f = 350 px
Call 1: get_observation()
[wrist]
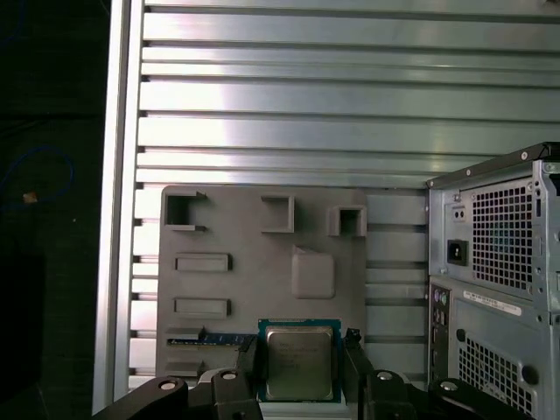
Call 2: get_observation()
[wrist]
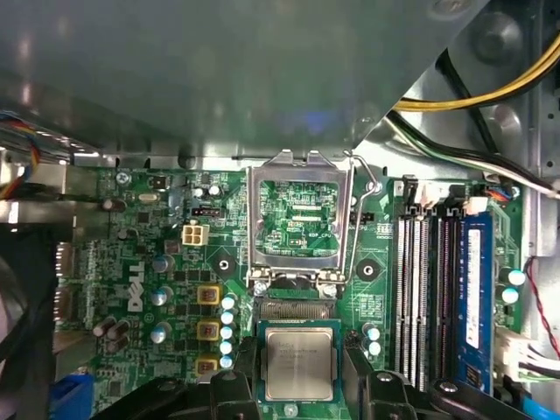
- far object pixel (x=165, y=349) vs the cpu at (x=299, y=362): Pixel (x=165, y=349)
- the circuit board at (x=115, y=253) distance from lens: 0.18 metres
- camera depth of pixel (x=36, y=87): 0.10 metres
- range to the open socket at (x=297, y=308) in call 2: 0.17 metres
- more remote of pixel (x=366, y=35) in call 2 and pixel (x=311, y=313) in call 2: Pixel (x=311, y=313) in call 2
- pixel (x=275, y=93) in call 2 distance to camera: 0.10 metres
